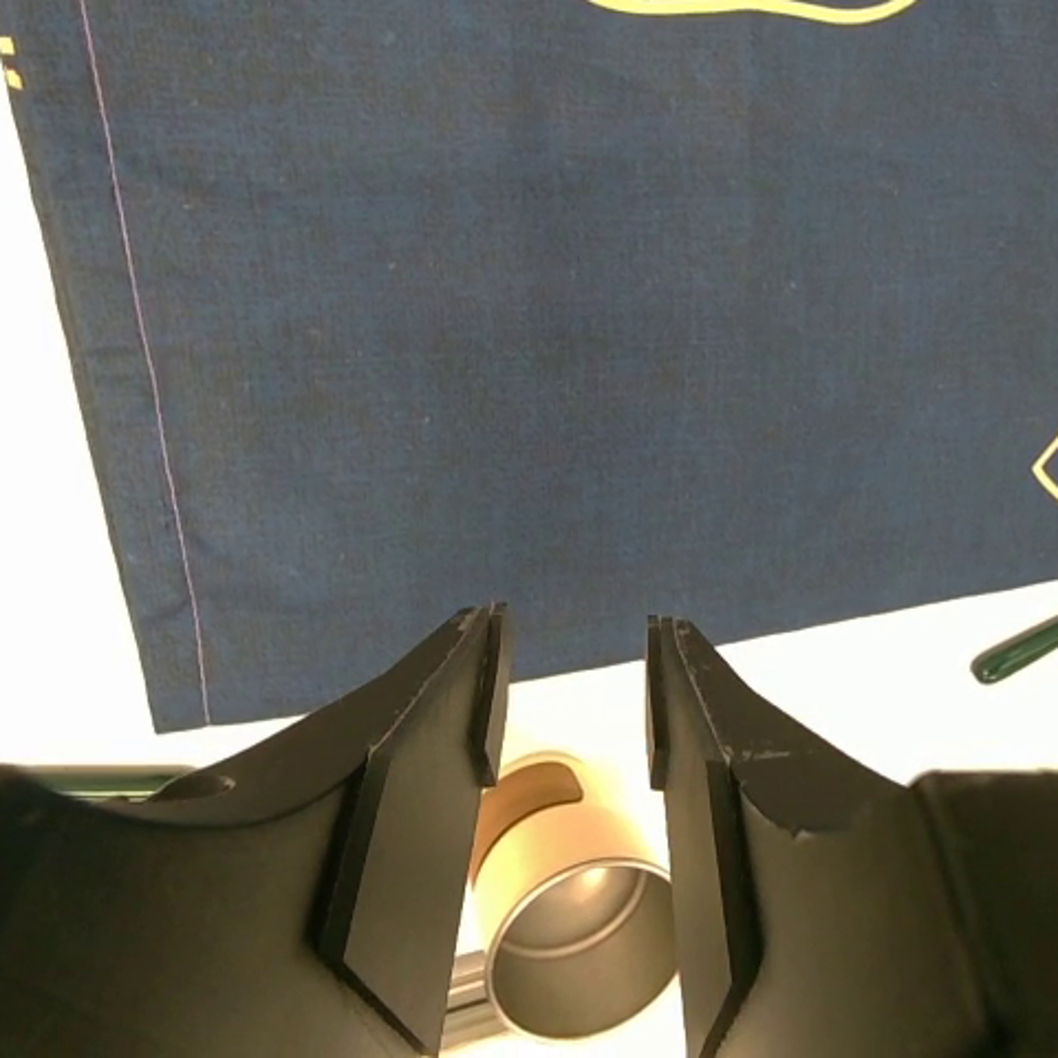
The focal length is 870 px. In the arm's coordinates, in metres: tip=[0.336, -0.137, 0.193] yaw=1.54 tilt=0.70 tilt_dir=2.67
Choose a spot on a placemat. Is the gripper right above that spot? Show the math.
Placemat: at (629, 331)
Spot straight below the gripper: (424, 461)
Gap right in the picture ≈ 0.077 m
Gap up in the picture ≈ 0.045 m
Picture right, in the arm's axes = (cos(yaw), sin(yaw)) = (cos(1.54), sin(1.54)) = (0.031, 1.000)
Picture up, in the arm's axes = (-sin(yaw), cos(yaw)) = (-1.000, 0.031)
Move = gap right * picture right + gap up * picture up = 0.077 * (0.031, 1.000) + 0.045 * (-1.000, 0.031) = (-0.043, 0.078) m
Goal = tip + move = (0.336, -0.137) + (-0.043, 0.078) = (0.293, -0.059) m
Length of the move = sqrt((-0.043)^2 + 0.078^2) = 0.089 m
Lined up (within 0.02 m)? 0.089 >= 0.02, so no
